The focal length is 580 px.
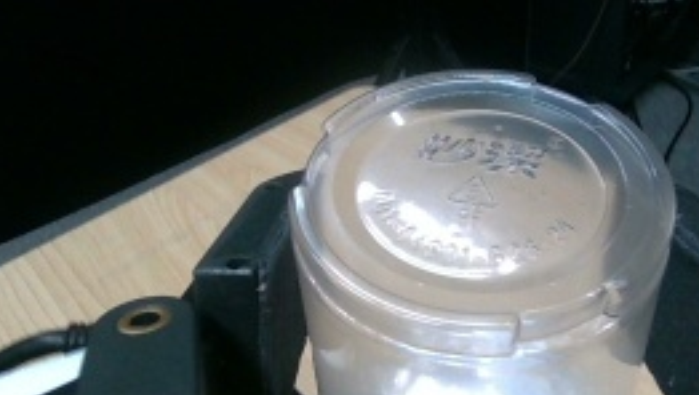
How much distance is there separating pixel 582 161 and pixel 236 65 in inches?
47.68

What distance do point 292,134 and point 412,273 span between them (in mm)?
528

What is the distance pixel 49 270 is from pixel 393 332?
467 millimetres

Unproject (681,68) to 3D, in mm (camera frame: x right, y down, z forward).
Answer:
(1100, -430, 1810)

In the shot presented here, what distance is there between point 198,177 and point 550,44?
118.9 cm

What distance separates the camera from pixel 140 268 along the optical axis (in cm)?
45.6

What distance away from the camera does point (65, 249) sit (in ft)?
1.60

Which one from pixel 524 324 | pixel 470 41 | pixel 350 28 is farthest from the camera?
pixel 470 41

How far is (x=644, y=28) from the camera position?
1619mm

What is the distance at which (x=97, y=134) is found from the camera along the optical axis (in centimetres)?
110.5

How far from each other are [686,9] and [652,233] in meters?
1.95

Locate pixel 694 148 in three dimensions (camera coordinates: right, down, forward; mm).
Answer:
(927, -132, 1465)

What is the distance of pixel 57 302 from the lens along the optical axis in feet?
1.44

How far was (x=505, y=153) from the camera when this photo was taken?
0.275 feet

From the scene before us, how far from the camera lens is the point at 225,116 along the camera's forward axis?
49.97 inches

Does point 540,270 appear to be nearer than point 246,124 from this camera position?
Yes

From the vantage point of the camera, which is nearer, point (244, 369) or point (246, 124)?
point (244, 369)

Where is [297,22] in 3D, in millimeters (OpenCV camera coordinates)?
(-111, -385, 1288)

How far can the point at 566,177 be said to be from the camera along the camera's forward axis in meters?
0.08

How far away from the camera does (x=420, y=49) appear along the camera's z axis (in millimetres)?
1572

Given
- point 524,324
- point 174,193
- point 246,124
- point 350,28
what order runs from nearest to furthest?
point 524,324 < point 174,193 < point 246,124 < point 350,28

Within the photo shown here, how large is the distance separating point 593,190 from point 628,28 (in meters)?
1.62

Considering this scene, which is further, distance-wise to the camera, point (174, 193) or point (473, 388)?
point (174, 193)
